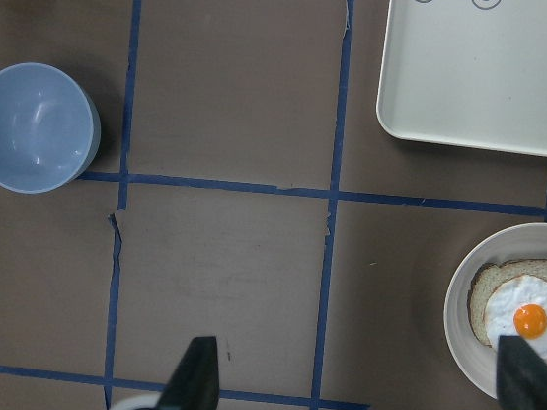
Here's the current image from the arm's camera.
Operator: How far ahead of your fingertips is the fried egg at pixel (526, 307), counting only the way the gripper faces?
(A) 62 millimeters
(B) 182 millimeters
(C) 106 millimeters
(D) 313 millimeters
Robot: D
Operator: How far does the plate at pixel (533, 240) sit from the gripper fingertips?
(A) 153 millimeters
(B) 249 millimeters
(C) 404 millimeters
Robot: C
Operator: Is the fried egg at pixel (526, 307) left or right of the robot hand?
(A) left
(B) right
Robot: B
